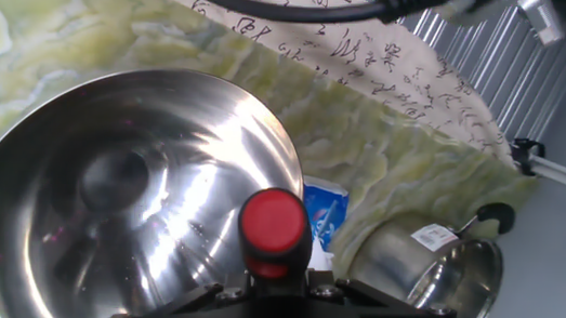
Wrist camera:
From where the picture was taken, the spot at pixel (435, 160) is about 780 mm away.
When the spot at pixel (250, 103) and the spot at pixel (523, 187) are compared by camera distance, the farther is the spot at pixel (523, 187).
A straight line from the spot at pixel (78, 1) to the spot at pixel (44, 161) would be 144 mm long.
